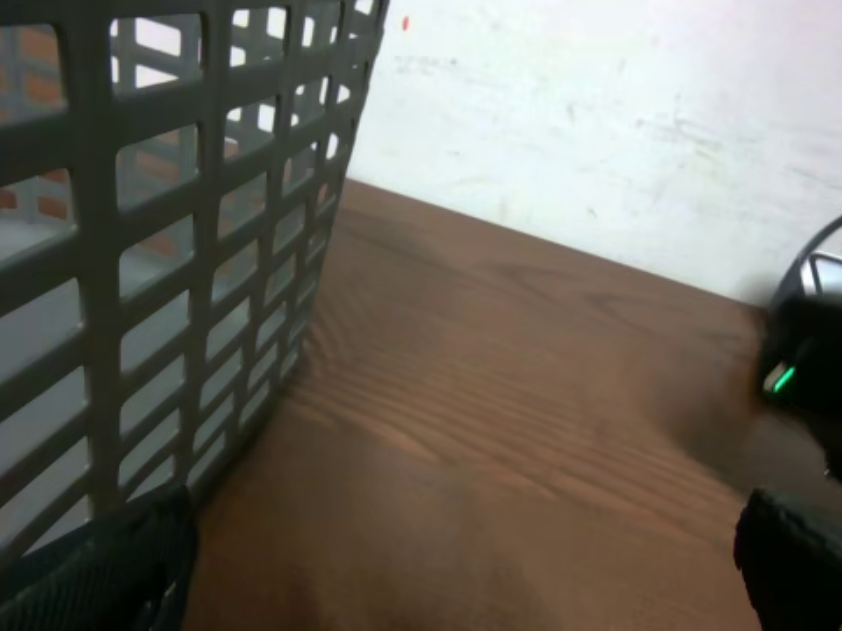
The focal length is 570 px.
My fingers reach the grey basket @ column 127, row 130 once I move 6.3 centimetres to the left, 5.7 centimetres up and 4.0 centimetres forward.
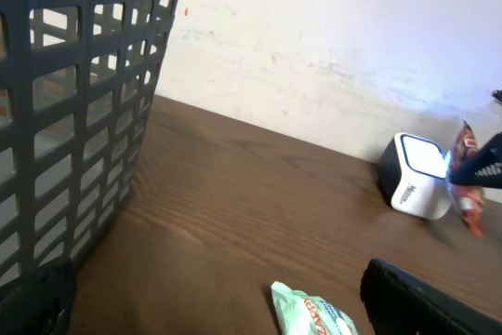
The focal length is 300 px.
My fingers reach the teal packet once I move 7.4 centimetres to the right, 13.8 centimetres down and 9.1 centimetres forward.
